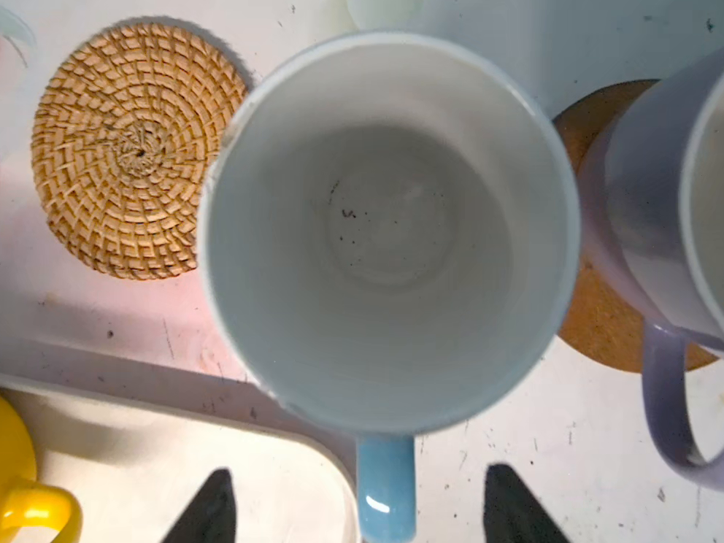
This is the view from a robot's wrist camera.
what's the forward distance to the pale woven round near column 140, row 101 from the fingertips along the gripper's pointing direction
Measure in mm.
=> Depth-wise, along the approach, the pale woven round near column 140, row 101 lies in front of the fingers by 159 mm.
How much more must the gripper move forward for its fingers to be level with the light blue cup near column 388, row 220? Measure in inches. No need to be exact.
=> Along where the gripper points, the separation between its tips and the light blue cup near column 388, row 220 is 5 in.
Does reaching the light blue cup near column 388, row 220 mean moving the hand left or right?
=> To center on the light blue cup near column 388, row 220, the arm must translate right.
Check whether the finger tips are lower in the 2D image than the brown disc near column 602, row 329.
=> Yes.
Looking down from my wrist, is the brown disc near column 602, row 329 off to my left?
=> no
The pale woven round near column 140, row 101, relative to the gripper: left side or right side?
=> In the photo, the pale woven round near column 140, row 101 is found to the left of the gripper.
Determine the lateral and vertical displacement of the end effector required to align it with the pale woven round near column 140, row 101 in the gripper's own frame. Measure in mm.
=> To line the gripper up with the pale woven round near column 140, row 101 in its own frame, it should move 97 mm left and 28 mm up.
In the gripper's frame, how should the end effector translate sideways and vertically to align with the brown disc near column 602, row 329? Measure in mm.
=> The sideways and vertical offset from the gripper's axis to the brown disc near column 602, row 329 is 102 mm right and 44 mm down.
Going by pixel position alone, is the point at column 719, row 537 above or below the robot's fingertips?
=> In the photo, the point at column 719, row 537 is below the robot's fingertips.
